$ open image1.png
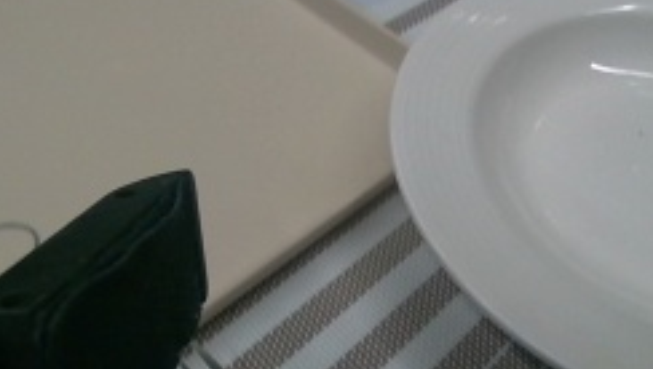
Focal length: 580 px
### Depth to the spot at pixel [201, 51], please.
I'd say 282 mm.

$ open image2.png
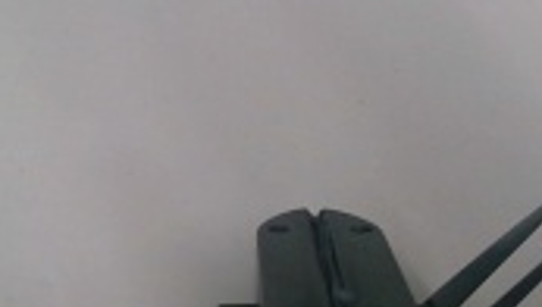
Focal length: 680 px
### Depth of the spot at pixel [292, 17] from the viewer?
132 mm.

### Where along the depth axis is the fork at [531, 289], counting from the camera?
About 114 mm from the camera.

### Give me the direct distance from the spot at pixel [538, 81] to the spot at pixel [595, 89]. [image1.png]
My estimate is 26 mm.

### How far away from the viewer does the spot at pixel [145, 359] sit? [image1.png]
79 mm or so.

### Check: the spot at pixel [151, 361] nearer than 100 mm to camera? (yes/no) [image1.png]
yes

